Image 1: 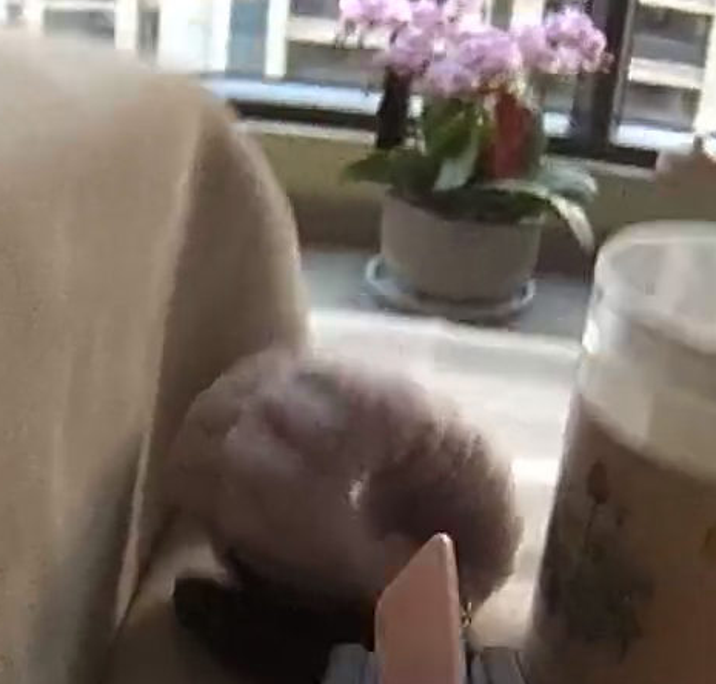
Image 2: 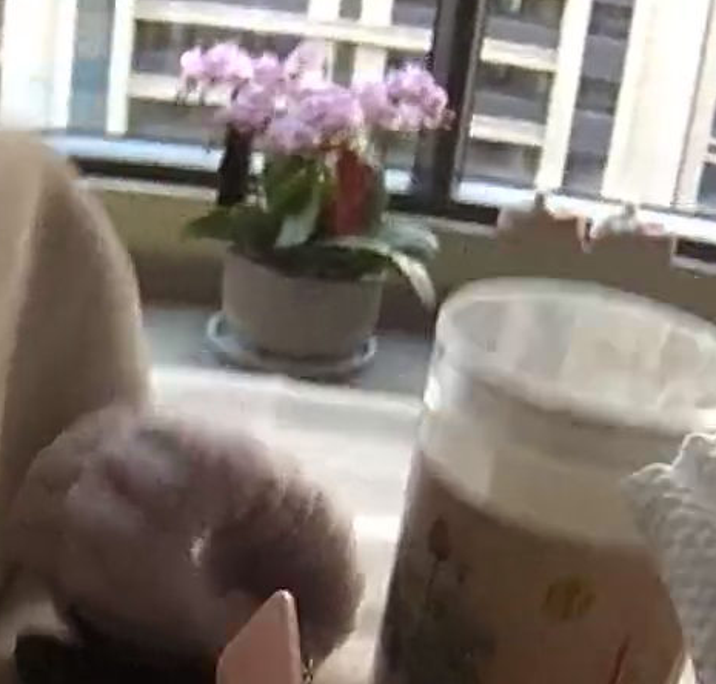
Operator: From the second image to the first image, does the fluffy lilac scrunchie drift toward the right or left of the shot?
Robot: Right.
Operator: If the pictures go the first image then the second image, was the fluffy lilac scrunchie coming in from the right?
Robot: Yes.
